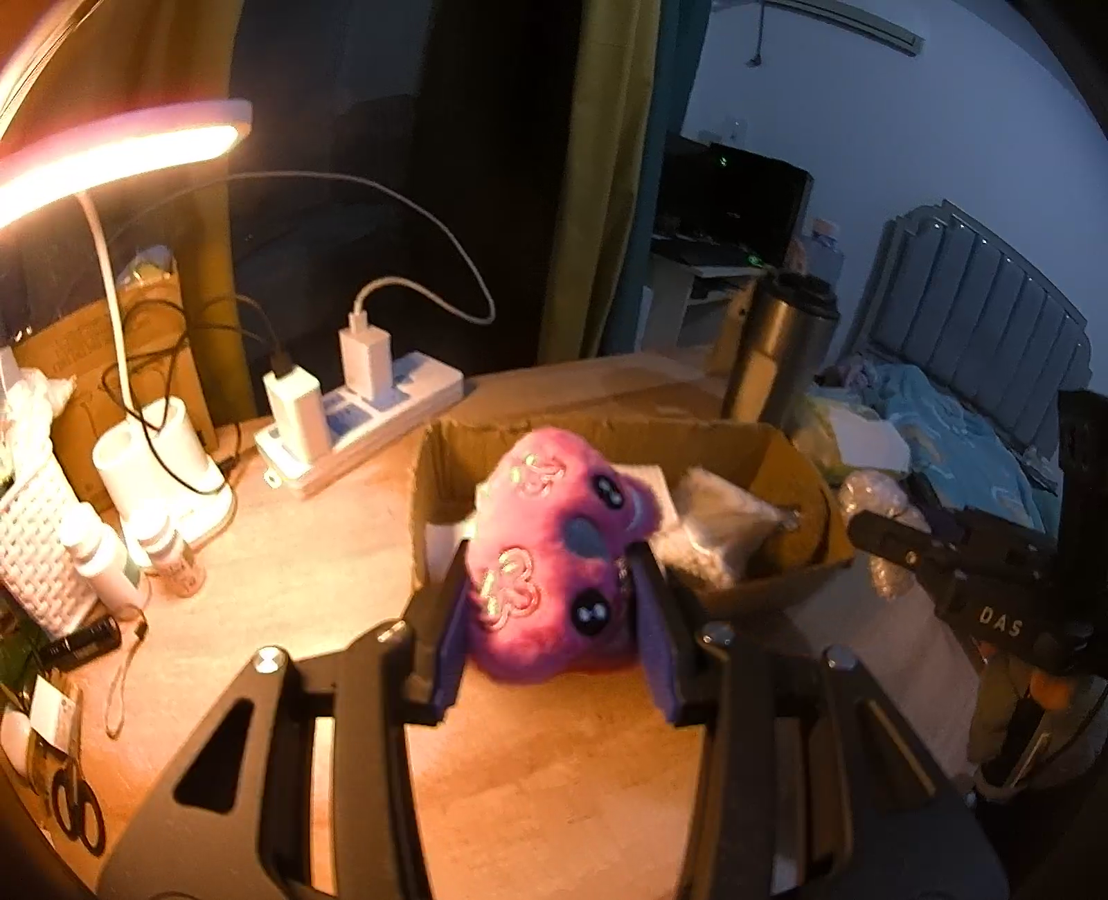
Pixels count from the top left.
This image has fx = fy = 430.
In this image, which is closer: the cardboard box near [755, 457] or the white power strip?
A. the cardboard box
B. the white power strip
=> A
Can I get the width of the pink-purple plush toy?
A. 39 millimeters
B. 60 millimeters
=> A
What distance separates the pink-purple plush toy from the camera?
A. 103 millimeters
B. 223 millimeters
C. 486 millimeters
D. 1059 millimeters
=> A
